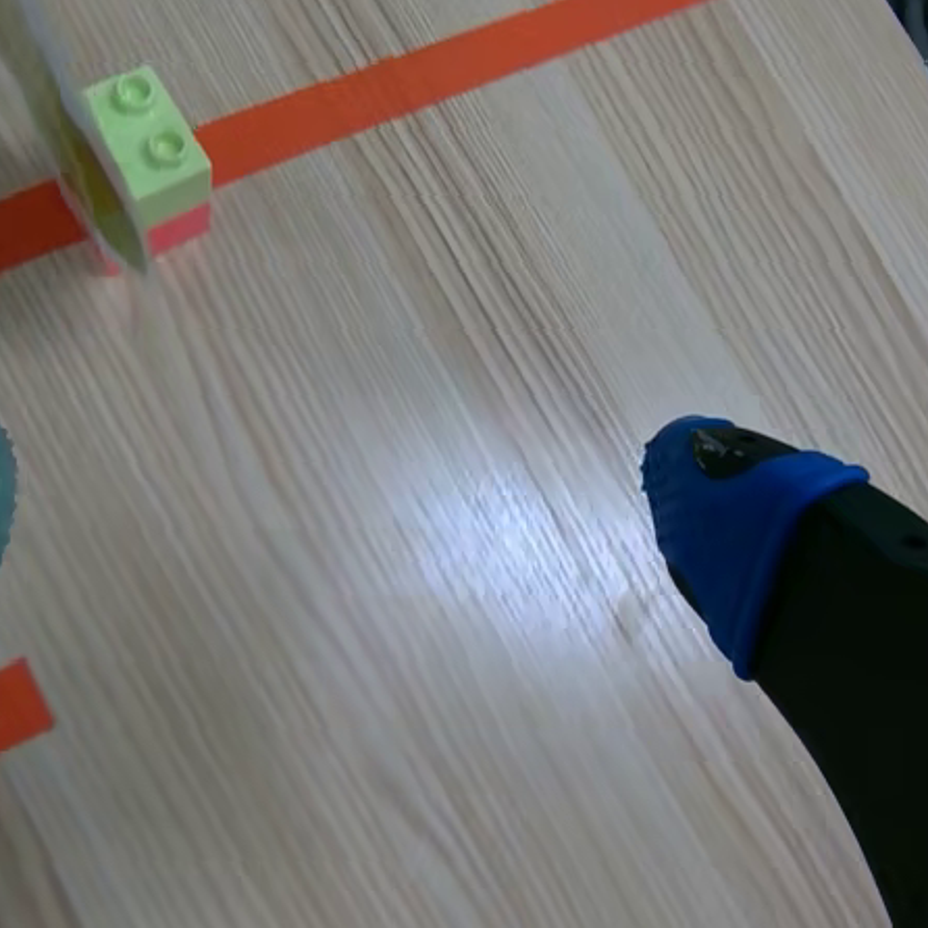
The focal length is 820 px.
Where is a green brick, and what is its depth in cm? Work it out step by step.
Location: (150, 142)
Edge pixels: (115, 159), (188, 127)
Span in pixels = √((188 − 115)² + (159 − 127)²) = 80 px
True span ≈ 1.9 cm
Distance from the camera = focal length × true span ÷ span in pixels = 820 × 1.9 ÷ 80 = 19.5 cm
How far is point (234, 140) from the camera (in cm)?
24.8
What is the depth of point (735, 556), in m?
0.096
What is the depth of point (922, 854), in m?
0.072
